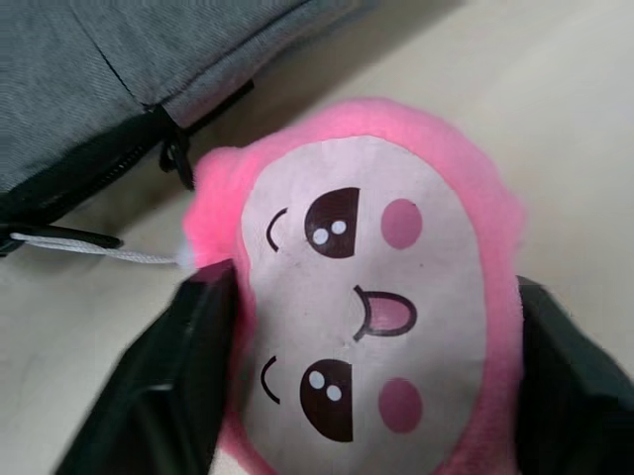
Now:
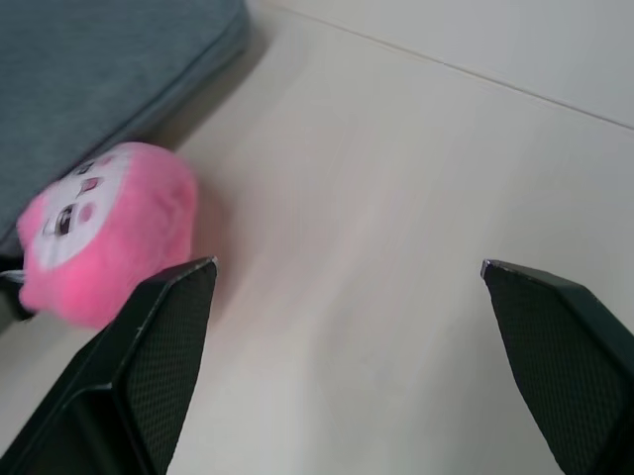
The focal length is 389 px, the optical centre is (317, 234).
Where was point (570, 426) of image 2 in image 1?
on the gripper
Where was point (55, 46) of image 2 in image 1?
out of view
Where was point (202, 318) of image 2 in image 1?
on the gripper
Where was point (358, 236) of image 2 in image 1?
out of view
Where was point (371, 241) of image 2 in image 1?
out of view
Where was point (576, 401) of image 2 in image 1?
on the gripper
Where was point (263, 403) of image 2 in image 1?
out of view
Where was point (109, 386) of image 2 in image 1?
on the gripper
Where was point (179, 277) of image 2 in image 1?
on the gripper
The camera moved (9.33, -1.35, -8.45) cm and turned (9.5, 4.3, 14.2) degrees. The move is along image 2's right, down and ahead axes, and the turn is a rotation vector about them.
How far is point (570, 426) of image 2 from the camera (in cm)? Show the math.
In image 1: it moves with the camera, so can't triangulate
Depth ≈ 6.9 cm
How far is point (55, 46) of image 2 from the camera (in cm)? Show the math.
In image 1: out of view, so can't triangulate
Depth ≈ 21.0 cm
